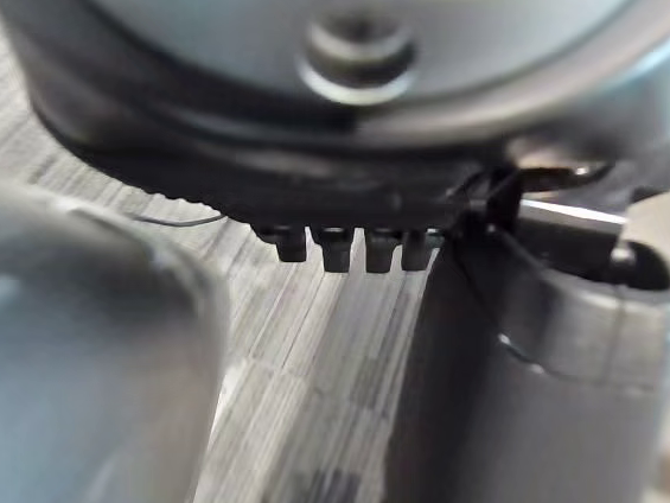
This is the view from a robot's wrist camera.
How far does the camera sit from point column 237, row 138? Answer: 5.2 cm.
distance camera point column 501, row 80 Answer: 4.4 cm.
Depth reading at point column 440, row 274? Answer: 6.5 cm.
